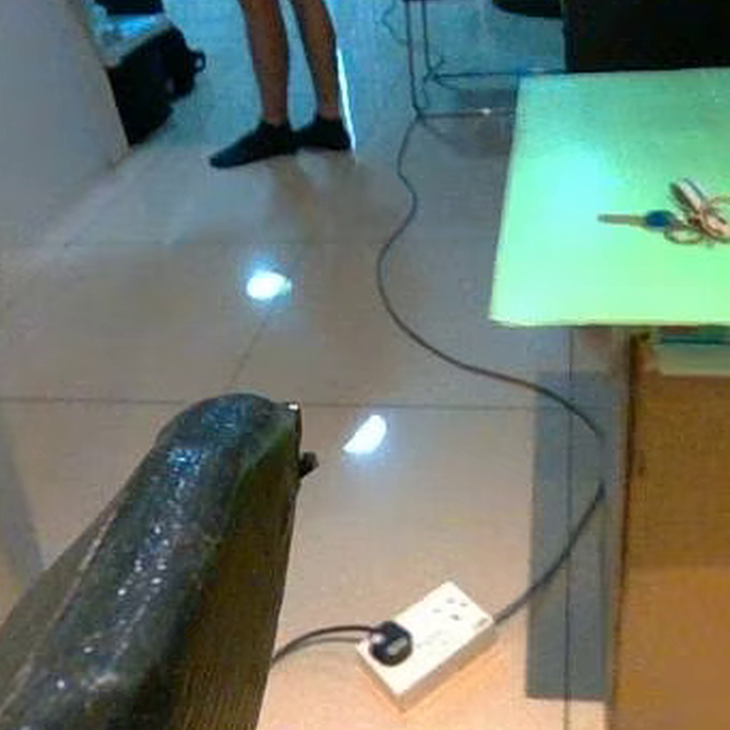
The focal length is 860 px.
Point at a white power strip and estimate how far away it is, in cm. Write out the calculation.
Location: (450, 630)
Opposite edges: (378, 680), (476, 605)
Span in the image = sqrt((476 - 378)**2 + (680 - 605)**2) = 123 px
Physical span ~ 13.1 cm
Depth = focal length * physical span / span in the image = 860 * 13.1 / 123 = 91.6 cm
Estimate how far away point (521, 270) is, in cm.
49.0
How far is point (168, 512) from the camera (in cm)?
6.9
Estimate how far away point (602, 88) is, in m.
0.780
